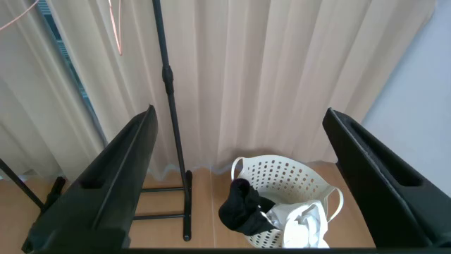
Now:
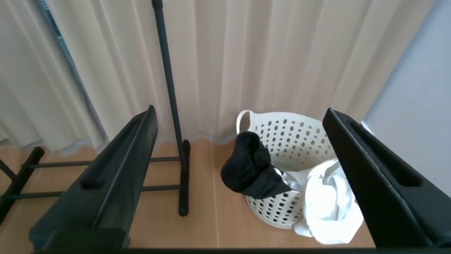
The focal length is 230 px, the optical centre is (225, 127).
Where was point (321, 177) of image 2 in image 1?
[297, 219]
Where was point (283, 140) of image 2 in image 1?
[272, 176]
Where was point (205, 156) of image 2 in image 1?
[205, 185]
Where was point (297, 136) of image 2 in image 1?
[283, 173]
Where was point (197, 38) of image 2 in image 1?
[199, 93]
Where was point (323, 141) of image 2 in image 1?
[304, 179]
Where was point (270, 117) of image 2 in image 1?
[260, 159]
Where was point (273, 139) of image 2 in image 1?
[263, 175]
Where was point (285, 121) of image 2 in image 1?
[273, 162]
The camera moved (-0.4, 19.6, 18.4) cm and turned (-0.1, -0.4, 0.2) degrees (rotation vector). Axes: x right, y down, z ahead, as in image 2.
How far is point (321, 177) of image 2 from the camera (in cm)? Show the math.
Same point in image 1: (297, 219)
Lens distortion: small
With the camera's turn undone = (297, 219) rotated by (0.1, 0.4, -0.2) degrees = (299, 218)
Parallax in y = 218 - 177 = 41 px
Pixels from centre = 218 - 127 = 91 px
Depth = (focal length * move down - pixels from centre * move ahead) / parallax = (230 * 19.6 - 91 * 18.4) / 41 = (4508 - 1674.4) / 41 = 2833.6 / 41 = 69.1 cm
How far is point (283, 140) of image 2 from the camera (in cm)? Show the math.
Same point in image 1: (272, 176)
Lens distortion: small
With the camera's turn undone = (272, 176) rotated by (0.1, 0.4, -0.2) degrees = (274, 175)
Parallax in y = 175 - 140 = 35 px
Pixels from centre = 175 - 127 = 48 px
Depth = (focal length * move down - pixels from centre * move ahead) / parallax = (230 * 19.6 - 48 * 18.4) / 35 = (4508 - 883.2) / 35 = 3624.8 / 35 = 103.6 cm
